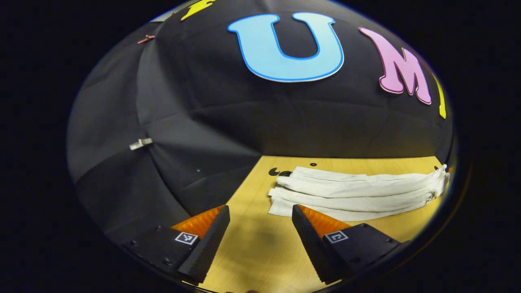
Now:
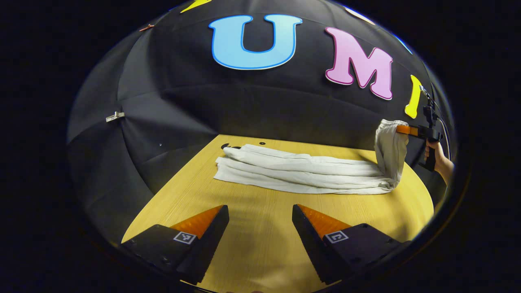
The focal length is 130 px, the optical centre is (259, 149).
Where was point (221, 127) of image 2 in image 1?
[264, 148]
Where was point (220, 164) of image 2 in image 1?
[274, 197]
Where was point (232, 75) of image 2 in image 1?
[275, 89]
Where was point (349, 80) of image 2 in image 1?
[400, 87]
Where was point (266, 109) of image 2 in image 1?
[318, 127]
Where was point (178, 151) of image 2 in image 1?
[218, 175]
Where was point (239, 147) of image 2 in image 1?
[290, 172]
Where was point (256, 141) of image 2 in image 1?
[305, 162]
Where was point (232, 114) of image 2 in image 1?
[279, 134]
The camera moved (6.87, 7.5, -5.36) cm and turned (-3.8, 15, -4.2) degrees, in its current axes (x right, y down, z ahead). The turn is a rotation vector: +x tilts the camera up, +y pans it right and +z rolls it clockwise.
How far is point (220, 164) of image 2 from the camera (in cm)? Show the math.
Same point in image 1: (274, 197)
Lens distortion: too large to triangulate
Depth ≈ 41.3 cm
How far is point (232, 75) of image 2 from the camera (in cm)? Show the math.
Same point in image 1: (275, 89)
Lens distortion: too large to triangulate
Depth ≈ 38.7 cm
